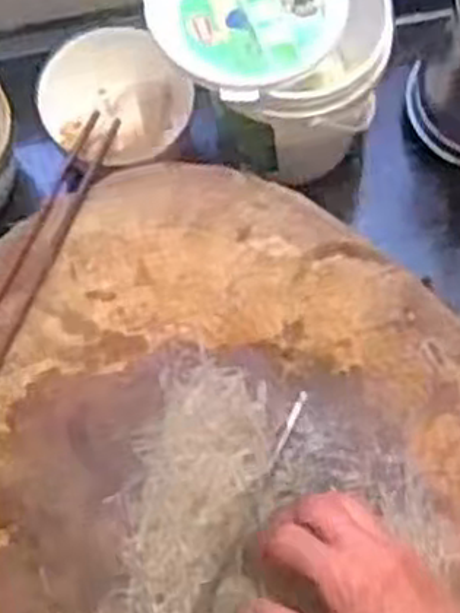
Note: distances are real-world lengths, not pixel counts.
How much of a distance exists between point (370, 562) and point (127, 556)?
0.486ft

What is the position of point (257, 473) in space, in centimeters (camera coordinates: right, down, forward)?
(1.6, 9.9, 57.5)

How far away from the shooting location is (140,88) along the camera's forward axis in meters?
0.727

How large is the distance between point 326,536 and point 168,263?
8.86 inches

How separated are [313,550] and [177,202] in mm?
271

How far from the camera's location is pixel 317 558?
0.492 meters

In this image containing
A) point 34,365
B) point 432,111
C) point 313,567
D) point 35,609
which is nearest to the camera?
point 313,567

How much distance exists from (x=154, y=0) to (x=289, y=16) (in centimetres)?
8.6

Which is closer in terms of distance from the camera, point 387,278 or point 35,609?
point 35,609

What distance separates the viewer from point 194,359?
0.618 metres

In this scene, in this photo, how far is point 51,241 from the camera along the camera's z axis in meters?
0.658

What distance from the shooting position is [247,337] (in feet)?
2.051

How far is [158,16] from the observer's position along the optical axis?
2.137ft

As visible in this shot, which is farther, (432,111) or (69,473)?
(432,111)

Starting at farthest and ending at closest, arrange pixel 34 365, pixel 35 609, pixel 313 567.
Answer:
pixel 34 365, pixel 35 609, pixel 313 567

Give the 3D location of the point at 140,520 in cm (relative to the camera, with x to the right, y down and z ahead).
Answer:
(-5.2, 12.5, 56.9)

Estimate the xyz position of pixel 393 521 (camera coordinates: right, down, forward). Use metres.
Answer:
(0.098, 0.129, 0.582)

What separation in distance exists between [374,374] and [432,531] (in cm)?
10.6

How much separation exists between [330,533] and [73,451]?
7.02 inches

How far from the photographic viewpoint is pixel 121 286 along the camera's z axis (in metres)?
0.644

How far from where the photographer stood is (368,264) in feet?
2.159

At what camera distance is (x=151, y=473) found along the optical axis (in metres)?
0.590

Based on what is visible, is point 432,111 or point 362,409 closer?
point 362,409
